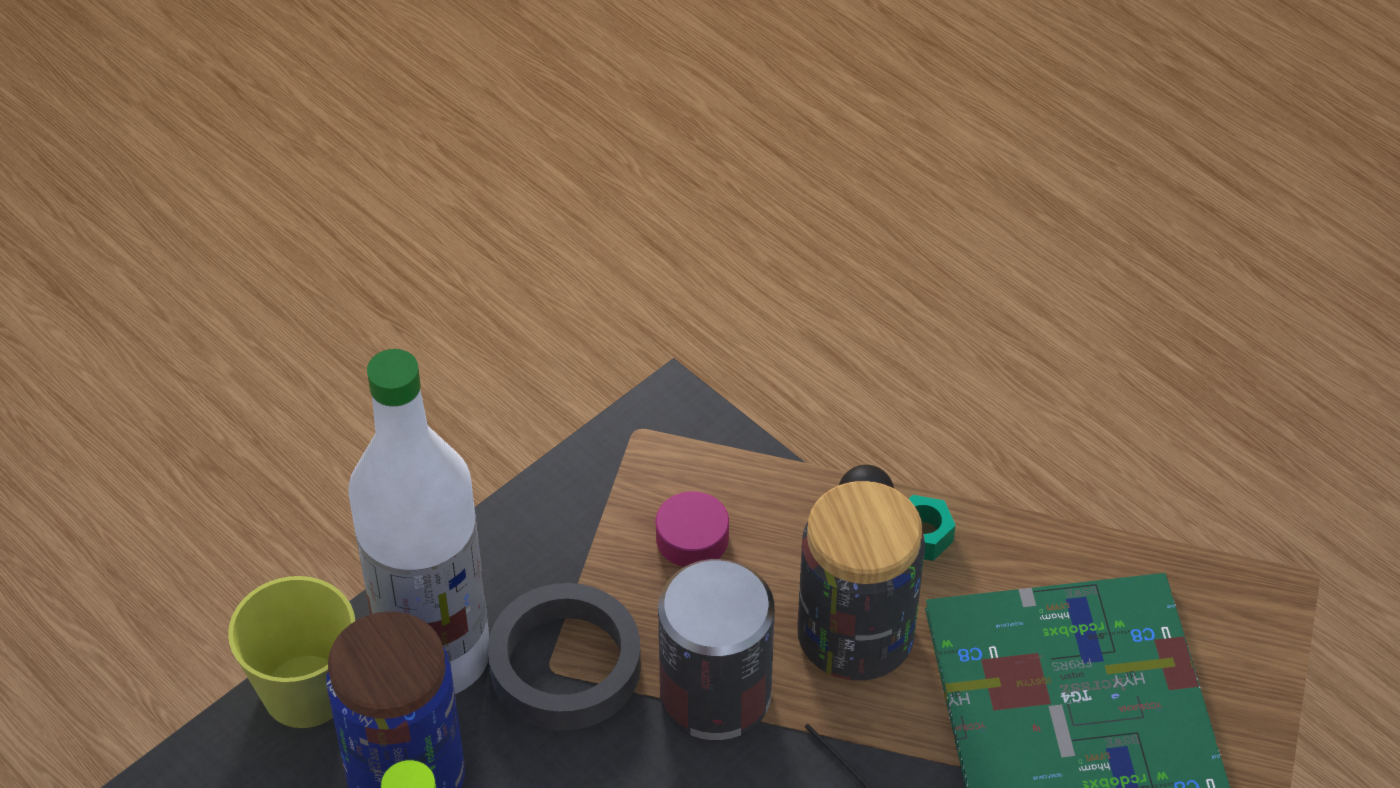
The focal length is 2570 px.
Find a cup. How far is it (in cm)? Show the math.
Position in the image: (290, 645)
Edges: (271, 714), (302, 576)
Span in pixels = sqrt((302 - 271)^2 + (714 - 576)^2) = 141 px
Physical span ≈ 9.2 cm
Depth = focal length * physical span / span in pixels = 2570 * 9.2 / 141 = 167.7 cm
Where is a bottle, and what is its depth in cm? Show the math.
Position in the image: (419, 520)
Edges: (355, 529), (474, 514)
Span in pixels = sqrt((474 - 355)^2 + (529 - 514)^2) = 120 px
Physical span ≈ 7.4 cm
Depth = focal length * physical span / span in pixels = 2570 * 7.4 / 120 = 158.5 cm
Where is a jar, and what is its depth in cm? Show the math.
Position in the image: (394, 700)
Edges: (332, 712), (454, 695)
Span in pixels = sqrt((454 - 332)^2 + (712 - 695)^2) = 123 px
Physical span ≈ 7.4 cm
Depth = focal length * physical span / span in pixels = 2570 * 7.4 / 123 = 154.6 cm
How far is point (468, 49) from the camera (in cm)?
329.2
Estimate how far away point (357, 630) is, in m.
1.572
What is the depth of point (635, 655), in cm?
170.1
